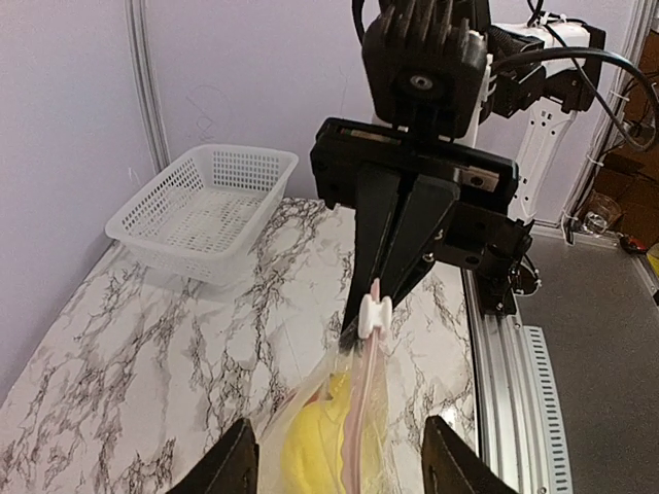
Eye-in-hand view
Where in the image can you see a white lattice plastic basket? (x=206, y=206)
Locate the small white plastic slider with one point. (x=371, y=309)
What's the camera depth reading for point (x=436, y=87)? In centimetres, please. 9.5 centimeters
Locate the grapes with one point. grapes not visible
Find the distance between point (x=70, y=37) and point (x=132, y=379). In centimetres, please. 59.9 centimeters
